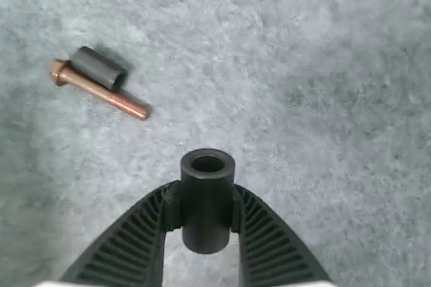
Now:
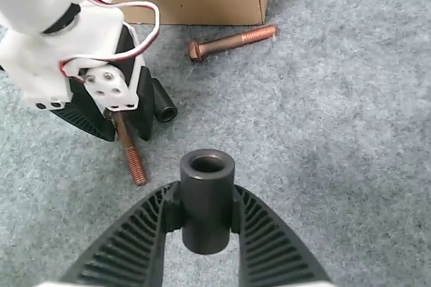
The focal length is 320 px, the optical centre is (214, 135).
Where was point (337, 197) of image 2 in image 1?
[321, 136]
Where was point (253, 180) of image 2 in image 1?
[237, 124]
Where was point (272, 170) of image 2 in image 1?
[256, 112]
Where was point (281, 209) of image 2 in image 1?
[266, 152]
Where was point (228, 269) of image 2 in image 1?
hidden
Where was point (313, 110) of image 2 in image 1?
[299, 39]
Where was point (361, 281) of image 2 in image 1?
[340, 210]
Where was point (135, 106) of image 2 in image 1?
moved
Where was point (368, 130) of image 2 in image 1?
[356, 61]
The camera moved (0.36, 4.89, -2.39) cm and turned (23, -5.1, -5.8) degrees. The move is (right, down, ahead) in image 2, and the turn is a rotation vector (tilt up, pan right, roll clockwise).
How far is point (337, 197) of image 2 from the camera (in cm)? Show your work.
In image 1: (321, 136)
Lens distortion: small
With the camera's turn undone = (321, 136) rotated by (-23, 5.1, 5.8) degrees = (359, 289)
Shift in y = 289 - 197 = 92 px
Pixels from centre = 289 - 135 = 154 px
Depth = (focal length * move down - pixels from centre * move ahead) / shift = (320 * 4.89 - 154 * (-2.39)) / 92 = (1564.8 - (-368.06)) / 92 = 1932.86 / 92 = 21.0 cm
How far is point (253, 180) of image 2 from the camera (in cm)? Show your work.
In image 1: (237, 124)
Lens distortion: small
With the camera's turn undone = (237, 124) rotated by (-23, 5.1, 5.8) degrees = (263, 263)
Shift in y = 263 - 180 = 83 px
Pixels from centre = 263 - 135 = 128 px
Depth = (focal length * move down - pixels from centre * move ahead) / shift = (320 * 4.89 - 128 * (-2.39)) / 83 = (1564.8 - (-305.92)) / 83 = 1870.72 / 83 = 22.5 cm
